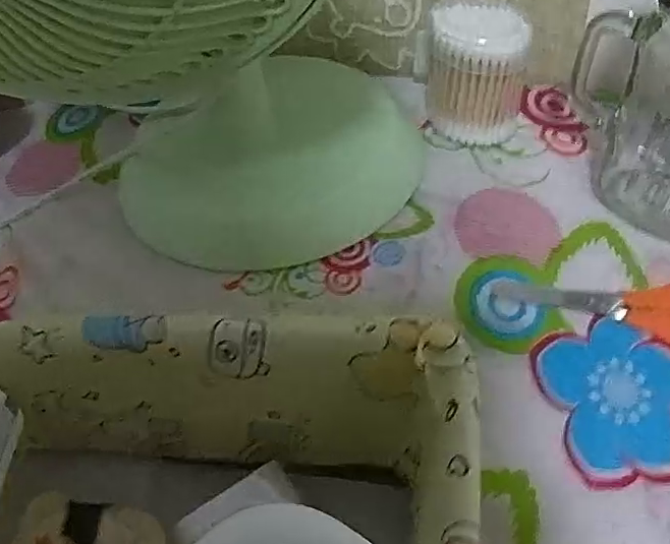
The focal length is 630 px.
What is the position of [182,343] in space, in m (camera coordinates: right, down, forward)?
(-0.043, 0.020, 0.175)

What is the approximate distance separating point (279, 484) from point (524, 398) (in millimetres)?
118

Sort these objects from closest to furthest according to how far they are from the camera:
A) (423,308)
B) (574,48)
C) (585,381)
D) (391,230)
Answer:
(585,381), (423,308), (391,230), (574,48)

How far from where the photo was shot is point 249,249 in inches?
12.37

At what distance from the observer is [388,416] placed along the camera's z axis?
0.192m

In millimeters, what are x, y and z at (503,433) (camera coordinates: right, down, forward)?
(72, 66, 252)

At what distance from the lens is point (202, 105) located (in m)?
0.319

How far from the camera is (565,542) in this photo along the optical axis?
0.221m

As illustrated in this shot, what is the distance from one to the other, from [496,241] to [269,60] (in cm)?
19.0

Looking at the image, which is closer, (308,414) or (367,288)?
(308,414)

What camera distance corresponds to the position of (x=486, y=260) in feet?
1.017

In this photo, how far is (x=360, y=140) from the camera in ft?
1.117

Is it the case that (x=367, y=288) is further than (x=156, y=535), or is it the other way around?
(x=367, y=288)

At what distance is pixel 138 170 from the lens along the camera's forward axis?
1.144 feet

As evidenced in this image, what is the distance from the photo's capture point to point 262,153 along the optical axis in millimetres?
333

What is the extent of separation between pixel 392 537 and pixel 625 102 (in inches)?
9.29

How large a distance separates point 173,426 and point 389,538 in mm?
91

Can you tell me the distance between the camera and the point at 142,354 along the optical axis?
17.9 centimetres

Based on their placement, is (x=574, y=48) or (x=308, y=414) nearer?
(x=308, y=414)

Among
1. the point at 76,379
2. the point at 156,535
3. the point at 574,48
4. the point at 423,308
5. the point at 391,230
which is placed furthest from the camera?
the point at 574,48

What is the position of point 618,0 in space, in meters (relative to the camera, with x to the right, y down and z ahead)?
(0.181, -0.188, 0.355)

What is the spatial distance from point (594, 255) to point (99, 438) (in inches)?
9.99

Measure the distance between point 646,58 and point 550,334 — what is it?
0.469 feet
